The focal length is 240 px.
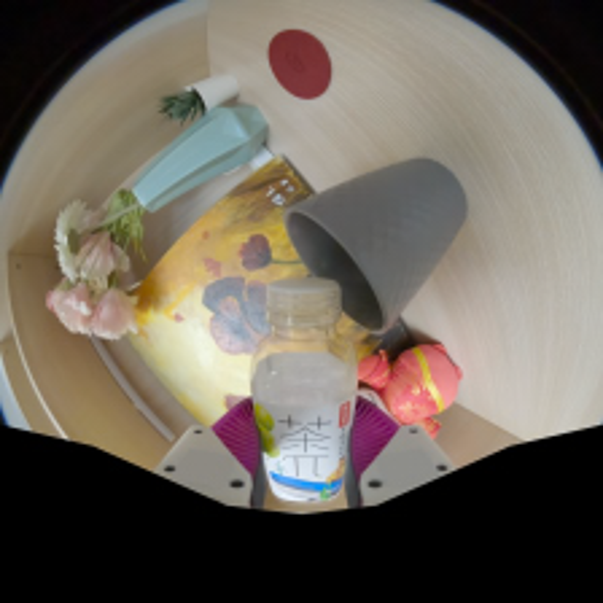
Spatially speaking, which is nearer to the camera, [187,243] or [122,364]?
[187,243]

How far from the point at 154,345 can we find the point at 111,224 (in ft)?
0.703

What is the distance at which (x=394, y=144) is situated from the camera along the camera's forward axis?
140mm

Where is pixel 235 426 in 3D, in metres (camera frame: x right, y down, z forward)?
(-0.034, 0.064, 0.105)

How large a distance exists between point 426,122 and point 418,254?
0.313 ft

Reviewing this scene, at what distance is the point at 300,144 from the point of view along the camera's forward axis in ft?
0.803

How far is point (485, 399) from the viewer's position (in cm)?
23.8

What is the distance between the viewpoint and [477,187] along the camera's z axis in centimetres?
10.4

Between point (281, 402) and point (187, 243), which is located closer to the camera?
point (281, 402)

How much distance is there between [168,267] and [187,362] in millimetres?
155

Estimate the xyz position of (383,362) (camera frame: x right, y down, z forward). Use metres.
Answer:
(0.107, 0.080, 0.289)

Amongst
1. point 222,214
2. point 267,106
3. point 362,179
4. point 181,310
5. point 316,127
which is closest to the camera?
point 362,179

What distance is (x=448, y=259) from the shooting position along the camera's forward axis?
7.08 inches

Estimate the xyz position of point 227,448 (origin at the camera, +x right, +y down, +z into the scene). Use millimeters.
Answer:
(-33, 65, 85)

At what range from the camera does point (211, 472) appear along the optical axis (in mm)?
65

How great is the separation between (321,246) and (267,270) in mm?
164

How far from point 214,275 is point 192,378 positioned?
181mm

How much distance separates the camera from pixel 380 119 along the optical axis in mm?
129

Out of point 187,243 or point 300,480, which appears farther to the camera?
point 187,243

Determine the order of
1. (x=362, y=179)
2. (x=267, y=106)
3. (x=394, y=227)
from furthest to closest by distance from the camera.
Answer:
1. (x=267, y=106)
2. (x=362, y=179)
3. (x=394, y=227)

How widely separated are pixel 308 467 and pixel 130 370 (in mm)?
451

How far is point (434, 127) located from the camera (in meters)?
0.099

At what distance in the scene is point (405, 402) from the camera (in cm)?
26.6
